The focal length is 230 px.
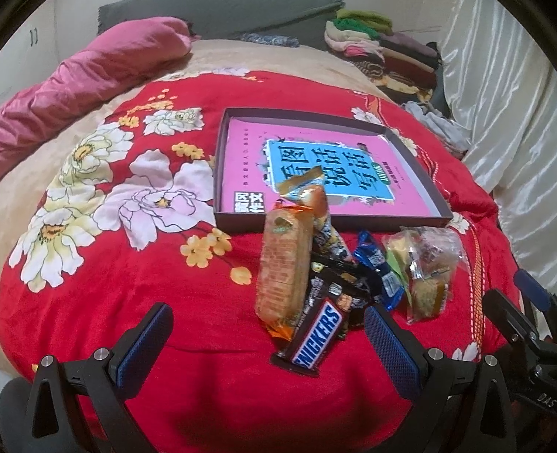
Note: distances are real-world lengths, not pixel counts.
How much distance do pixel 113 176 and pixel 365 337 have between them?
0.340 meters

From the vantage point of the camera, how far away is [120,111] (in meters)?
0.319

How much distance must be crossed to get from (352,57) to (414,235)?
1.667 meters

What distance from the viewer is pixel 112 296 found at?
6.22 inches

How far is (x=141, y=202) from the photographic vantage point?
21.5 cm

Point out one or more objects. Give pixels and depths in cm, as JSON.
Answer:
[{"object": "orange wafer pack", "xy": [284, 273], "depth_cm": 14.8}, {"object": "pink book", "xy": [311, 159], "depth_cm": 30.5}, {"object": "shallow dark box", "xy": [411, 218], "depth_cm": 22.5}, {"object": "red floral blanket", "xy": [109, 299], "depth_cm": 15.6}, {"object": "blue packet", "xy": [376, 266], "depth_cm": 17.1}]

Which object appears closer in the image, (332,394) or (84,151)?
(332,394)

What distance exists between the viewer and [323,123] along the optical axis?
0.364m

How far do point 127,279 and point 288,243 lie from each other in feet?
0.487

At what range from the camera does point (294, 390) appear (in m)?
0.140

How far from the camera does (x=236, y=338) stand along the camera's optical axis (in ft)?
0.509

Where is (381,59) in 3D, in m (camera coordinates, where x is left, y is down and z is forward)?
(-0.763, -1.233, 1.216)

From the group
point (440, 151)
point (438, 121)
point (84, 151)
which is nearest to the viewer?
point (84, 151)

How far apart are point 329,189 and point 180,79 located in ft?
1.662

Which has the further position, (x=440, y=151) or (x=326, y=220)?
(x=440, y=151)

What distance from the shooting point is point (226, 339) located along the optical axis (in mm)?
153

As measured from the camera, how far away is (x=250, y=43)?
1218mm

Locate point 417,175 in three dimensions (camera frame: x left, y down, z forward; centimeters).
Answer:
(-22.5, -8.5, 31.4)
